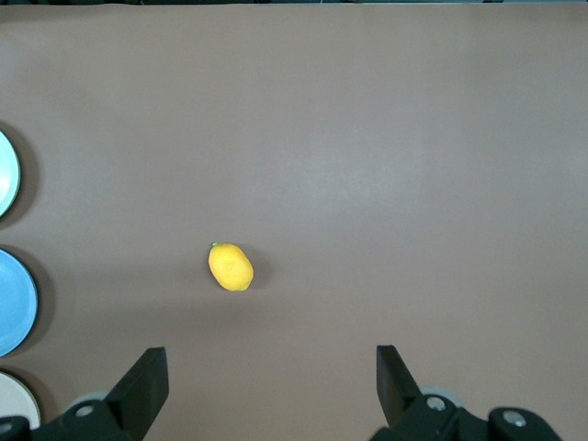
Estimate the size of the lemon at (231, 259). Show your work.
Real span ≈ 7.5 cm
Opposite edges: (231, 243), (231, 290)
Span in pixels = 290 − 243 = 47 px
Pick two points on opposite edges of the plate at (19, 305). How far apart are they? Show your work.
Real span ≈ 14.1 cm
Opposite edges: (18, 261), (18, 344)
Span in pixels = 344 − 261 = 83 px
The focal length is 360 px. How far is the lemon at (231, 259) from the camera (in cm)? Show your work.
Distance = focal length × real span / span in pixels = 360 × 7.5 / 47 = 57.4 cm
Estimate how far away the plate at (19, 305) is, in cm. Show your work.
Distance = focal length × real span / span in pixels = 360 × 14.1 / 83 = 61.2 cm
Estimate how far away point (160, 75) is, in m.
0.611
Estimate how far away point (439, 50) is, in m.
0.621
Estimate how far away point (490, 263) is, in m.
0.634
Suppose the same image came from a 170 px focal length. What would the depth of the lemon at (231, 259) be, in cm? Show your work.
Distance = focal length × real span / span in pixels = 170 × 7.5 / 47 = 27.1 cm
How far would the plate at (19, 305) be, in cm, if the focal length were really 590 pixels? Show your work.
Distance = focal length × real span / span in pixels = 590 × 14.1 / 83 = 100.2 cm
